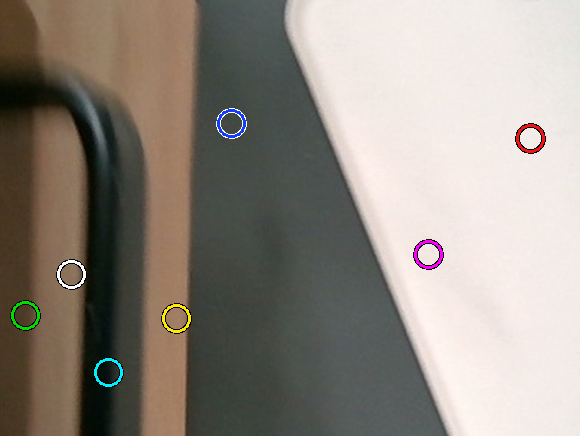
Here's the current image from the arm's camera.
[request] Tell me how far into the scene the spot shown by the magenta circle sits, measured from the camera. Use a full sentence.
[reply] The spot shown by the magenta circle sits 14.5 inches from the camera.
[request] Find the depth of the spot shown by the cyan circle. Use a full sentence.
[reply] The estimated depth of the spot shown by the cyan circle from the camera is 4.6 inches.
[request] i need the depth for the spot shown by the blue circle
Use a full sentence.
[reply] Looking through the camera, the spot shown by the blue circle is about 16.4 inches away.
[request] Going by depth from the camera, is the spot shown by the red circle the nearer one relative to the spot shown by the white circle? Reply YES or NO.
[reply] NO.
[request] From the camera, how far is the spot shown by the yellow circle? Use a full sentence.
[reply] Along the camera's viewing axis, the spot shown by the yellow circle is 7.4 inches out.
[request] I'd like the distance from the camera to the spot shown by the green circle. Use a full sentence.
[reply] The estimated depth of the spot shown by the green circle from the camera is 5.8 inches.
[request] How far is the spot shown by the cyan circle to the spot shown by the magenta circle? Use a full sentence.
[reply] The actual distance between the spot shown by the cyan circle and the spot shown by the magenta circle is close to 10.9 inches.
